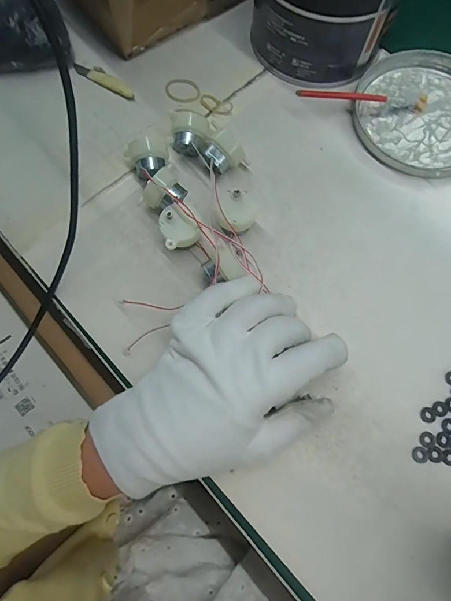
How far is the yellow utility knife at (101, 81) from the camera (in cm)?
33.7
